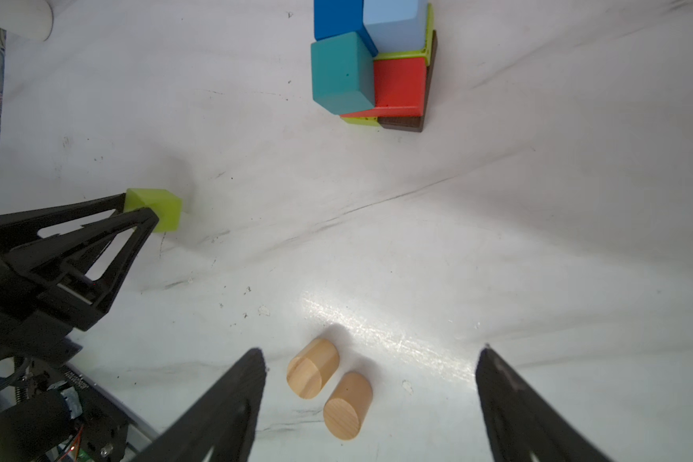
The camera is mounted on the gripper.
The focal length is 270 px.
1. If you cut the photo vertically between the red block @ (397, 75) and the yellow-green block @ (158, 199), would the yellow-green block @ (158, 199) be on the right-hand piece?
no
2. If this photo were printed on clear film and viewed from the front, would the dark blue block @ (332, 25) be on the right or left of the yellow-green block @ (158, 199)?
right
